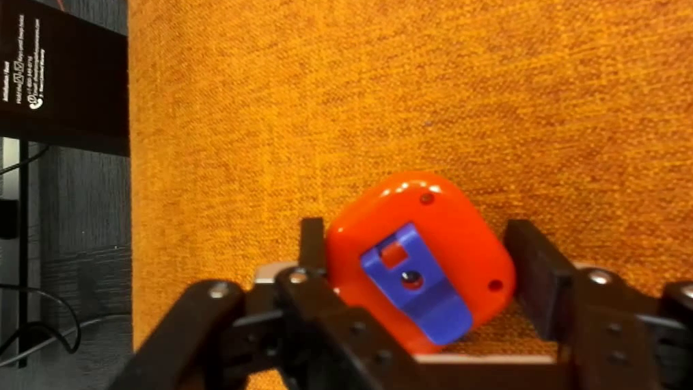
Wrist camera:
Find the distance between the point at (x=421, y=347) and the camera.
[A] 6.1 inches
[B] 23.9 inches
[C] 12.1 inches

A

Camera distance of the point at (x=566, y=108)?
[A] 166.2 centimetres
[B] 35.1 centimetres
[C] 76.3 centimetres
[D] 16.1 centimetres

D

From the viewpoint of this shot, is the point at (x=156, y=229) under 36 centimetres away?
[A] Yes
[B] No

A

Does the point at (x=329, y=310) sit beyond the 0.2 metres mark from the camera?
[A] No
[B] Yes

A

